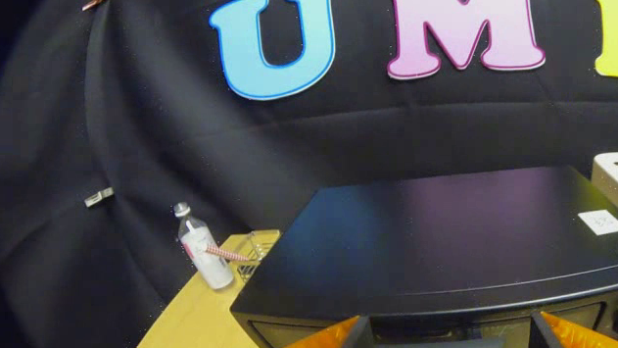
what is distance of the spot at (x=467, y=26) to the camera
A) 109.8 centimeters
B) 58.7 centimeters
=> B
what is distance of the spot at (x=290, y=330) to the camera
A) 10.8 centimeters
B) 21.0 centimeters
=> B
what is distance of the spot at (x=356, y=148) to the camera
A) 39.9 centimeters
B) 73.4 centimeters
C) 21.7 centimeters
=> B
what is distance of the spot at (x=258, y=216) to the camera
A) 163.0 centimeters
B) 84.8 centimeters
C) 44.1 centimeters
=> B
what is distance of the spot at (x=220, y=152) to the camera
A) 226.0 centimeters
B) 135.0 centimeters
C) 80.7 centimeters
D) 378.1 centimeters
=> C
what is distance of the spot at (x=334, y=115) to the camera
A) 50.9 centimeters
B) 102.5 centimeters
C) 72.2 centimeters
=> C
